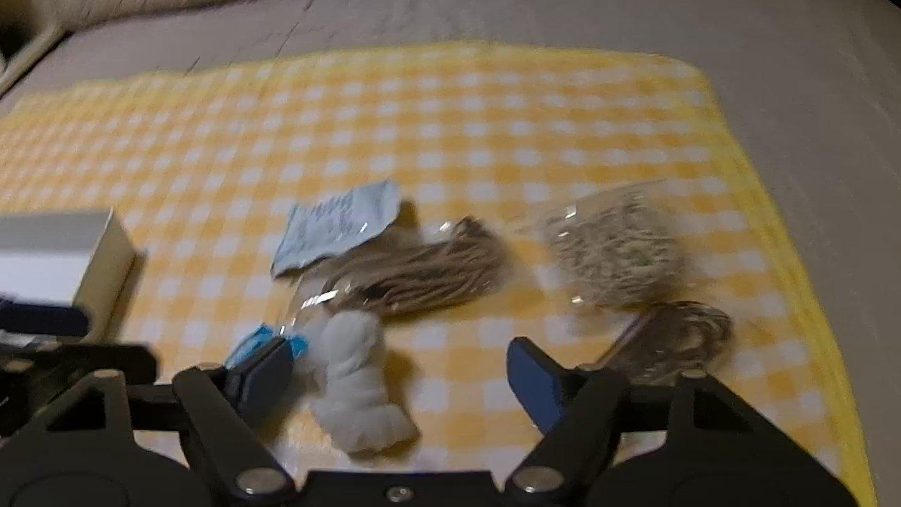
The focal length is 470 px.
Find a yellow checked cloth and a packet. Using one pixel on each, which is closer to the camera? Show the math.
Yellow checked cloth: pixel (201, 164), depth ≈ 41.8 cm
Packet: pixel (338, 224), depth ≈ 30.2 cm
Comparison: 30.2 < 41.8
Closer to the camera: packet
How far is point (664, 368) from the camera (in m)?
0.213
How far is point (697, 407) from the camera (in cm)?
7.4
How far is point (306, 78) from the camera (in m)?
0.488
